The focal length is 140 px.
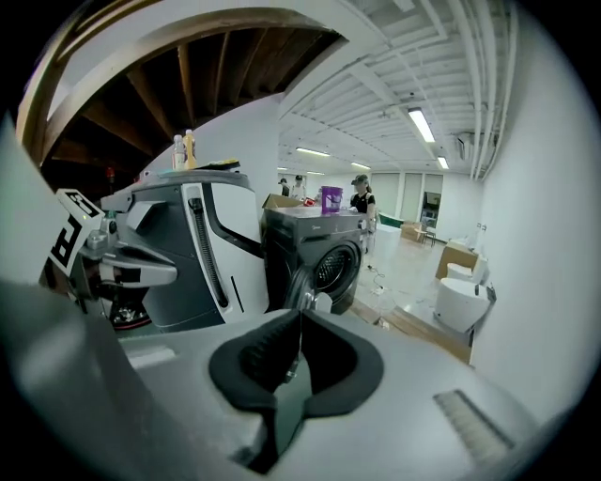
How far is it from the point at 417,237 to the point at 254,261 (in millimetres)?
5083

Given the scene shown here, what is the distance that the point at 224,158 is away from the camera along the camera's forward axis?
1.418 meters

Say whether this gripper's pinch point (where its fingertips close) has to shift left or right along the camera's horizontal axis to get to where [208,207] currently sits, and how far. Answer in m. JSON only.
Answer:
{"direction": "left", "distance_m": 0.360}

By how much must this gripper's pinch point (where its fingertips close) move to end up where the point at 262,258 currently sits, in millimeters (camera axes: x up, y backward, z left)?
(-57, -690, 220)

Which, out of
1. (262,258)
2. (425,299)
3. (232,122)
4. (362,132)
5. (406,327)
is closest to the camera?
(262,258)

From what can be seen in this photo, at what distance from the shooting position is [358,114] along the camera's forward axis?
200.5 cm

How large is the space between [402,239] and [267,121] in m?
5.055

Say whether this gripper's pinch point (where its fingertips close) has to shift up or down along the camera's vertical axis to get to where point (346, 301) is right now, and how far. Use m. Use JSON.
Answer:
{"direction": "down", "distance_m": 0.456}

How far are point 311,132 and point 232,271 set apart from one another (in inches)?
146.47

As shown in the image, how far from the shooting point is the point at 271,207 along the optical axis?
4.884ft

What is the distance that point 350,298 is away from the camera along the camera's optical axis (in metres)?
1.129

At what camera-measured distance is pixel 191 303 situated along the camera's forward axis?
0.496 m

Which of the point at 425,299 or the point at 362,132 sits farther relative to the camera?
the point at 362,132

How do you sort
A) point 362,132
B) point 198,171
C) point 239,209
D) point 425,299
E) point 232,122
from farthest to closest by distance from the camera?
point 362,132
point 425,299
point 232,122
point 239,209
point 198,171

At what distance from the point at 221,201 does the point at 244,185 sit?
0.482 feet

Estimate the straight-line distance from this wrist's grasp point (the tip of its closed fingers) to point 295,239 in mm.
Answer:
565

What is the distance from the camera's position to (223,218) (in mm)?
551

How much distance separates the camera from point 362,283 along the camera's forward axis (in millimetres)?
2009

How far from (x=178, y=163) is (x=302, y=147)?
423.3 cm

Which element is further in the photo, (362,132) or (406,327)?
(362,132)

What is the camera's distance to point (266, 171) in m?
1.767

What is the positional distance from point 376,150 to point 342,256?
14.516ft

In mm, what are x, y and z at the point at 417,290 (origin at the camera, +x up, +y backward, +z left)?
(-776, -1736, -1759)

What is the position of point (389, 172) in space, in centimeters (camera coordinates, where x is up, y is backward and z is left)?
(279.6, -500.4, -362.3)

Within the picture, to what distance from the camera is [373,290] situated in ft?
5.982

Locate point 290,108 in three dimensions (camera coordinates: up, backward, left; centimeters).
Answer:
(203.0, -172.1, 17.1)
